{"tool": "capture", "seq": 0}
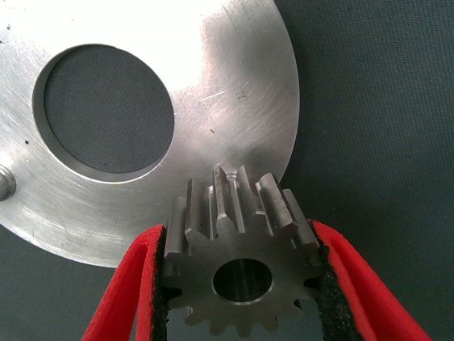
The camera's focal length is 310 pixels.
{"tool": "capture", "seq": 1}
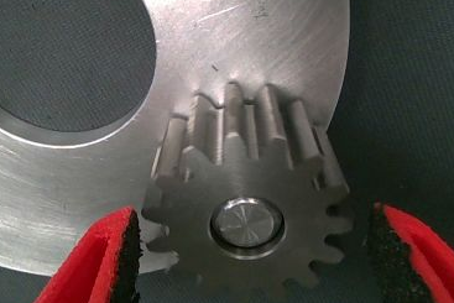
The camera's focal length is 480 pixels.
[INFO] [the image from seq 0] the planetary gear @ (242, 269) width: 3.9 centimeters
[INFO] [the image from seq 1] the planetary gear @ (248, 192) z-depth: 8.9 centimeters
